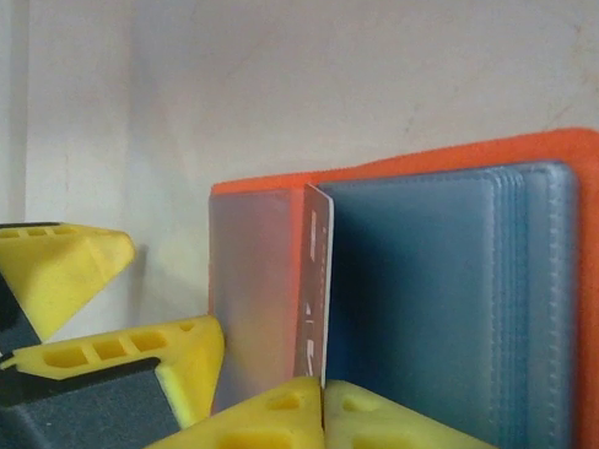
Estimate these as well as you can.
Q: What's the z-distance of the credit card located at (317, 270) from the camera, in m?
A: 0.10 m.
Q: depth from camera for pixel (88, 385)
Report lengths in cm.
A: 12 cm.
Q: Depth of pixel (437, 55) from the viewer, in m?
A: 0.11 m.
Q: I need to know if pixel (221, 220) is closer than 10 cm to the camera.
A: Nope.
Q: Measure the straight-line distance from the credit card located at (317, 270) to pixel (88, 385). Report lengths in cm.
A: 7 cm.
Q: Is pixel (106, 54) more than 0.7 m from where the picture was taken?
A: Nope.
